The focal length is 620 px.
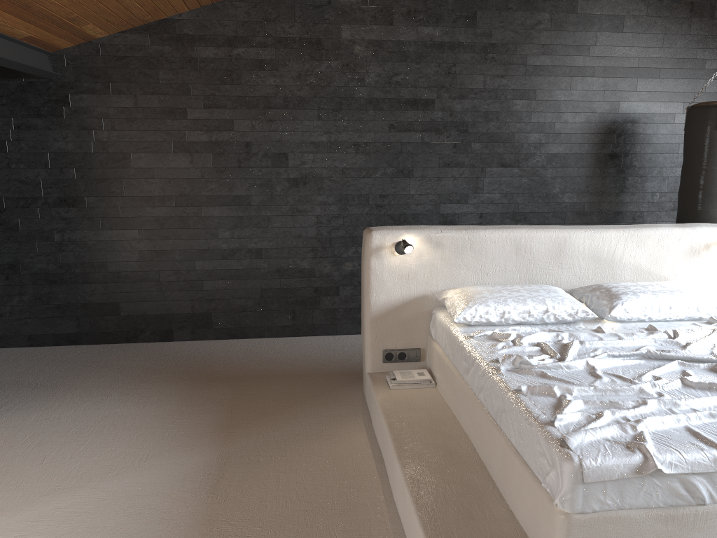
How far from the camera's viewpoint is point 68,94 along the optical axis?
15.5ft

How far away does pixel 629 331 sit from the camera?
3403 millimetres

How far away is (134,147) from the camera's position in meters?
4.87

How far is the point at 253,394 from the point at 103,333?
1751mm

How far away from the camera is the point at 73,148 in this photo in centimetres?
481

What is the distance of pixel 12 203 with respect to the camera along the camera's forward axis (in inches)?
190

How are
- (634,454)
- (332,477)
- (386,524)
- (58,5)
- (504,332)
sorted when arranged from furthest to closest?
1. (58,5)
2. (504,332)
3. (332,477)
4. (386,524)
5. (634,454)

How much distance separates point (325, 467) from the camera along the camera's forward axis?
3.19 m

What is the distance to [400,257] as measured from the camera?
12.6ft

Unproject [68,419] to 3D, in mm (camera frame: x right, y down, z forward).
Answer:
(-1748, 912, 3739)

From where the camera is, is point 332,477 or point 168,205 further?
point 168,205

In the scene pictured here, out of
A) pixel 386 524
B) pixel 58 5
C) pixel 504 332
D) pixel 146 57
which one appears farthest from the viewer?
pixel 146 57

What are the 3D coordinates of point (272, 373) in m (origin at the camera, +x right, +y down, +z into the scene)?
(-0.62, 0.76, 4.51)

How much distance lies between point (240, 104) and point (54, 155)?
148 cm

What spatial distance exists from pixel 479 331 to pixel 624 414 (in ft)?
3.37

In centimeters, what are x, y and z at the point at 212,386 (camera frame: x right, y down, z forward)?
(-100, 81, 425)

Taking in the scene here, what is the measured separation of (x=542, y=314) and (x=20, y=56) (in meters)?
3.74

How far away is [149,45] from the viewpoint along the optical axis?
4.74m

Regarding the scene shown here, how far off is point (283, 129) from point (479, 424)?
3.03m

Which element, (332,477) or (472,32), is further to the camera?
(472,32)

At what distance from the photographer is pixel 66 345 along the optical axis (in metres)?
5.09

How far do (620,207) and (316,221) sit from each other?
107 inches

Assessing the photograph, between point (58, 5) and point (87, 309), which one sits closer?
point (58, 5)
